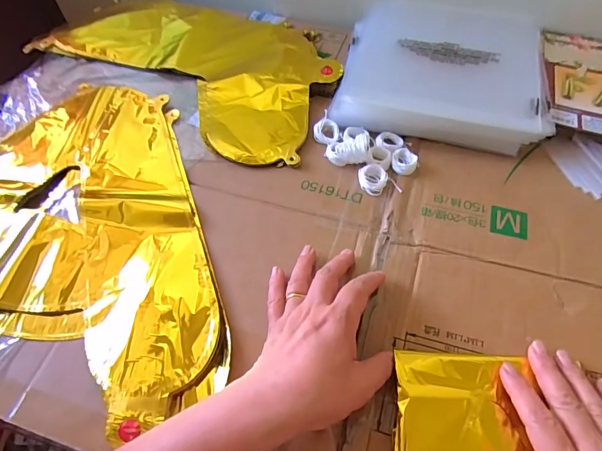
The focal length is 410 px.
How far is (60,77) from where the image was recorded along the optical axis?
0.552 metres

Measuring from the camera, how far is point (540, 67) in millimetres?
491

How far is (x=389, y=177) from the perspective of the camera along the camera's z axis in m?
0.428

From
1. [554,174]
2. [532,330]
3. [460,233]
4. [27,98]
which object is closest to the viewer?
[532,330]

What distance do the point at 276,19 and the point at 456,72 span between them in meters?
0.284

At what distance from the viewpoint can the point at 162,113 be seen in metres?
0.495

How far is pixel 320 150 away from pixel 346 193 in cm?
6.4

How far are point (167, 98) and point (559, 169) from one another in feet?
1.481

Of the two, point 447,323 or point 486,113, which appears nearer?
point 447,323

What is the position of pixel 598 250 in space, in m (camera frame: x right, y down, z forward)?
(0.270, 0.022, 0.374)

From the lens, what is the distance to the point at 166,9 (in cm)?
62.1

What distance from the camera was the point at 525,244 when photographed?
38.2 centimetres

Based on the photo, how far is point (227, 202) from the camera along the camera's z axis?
0.420m

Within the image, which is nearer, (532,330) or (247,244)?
(532,330)

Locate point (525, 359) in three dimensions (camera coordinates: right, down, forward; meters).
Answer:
(0.174, 0.104, 0.317)

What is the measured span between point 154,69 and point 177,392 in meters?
0.425

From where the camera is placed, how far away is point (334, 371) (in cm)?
26.4

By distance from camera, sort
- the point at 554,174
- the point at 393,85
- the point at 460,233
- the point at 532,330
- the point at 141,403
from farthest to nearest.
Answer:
1. the point at 393,85
2. the point at 554,174
3. the point at 460,233
4. the point at 532,330
5. the point at 141,403

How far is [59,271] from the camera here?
1.243ft

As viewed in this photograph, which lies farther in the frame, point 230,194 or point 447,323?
point 230,194

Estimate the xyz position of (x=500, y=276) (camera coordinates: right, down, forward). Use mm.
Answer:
(177, 45, 364)

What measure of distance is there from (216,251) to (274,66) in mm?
277

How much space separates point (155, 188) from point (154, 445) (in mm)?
264
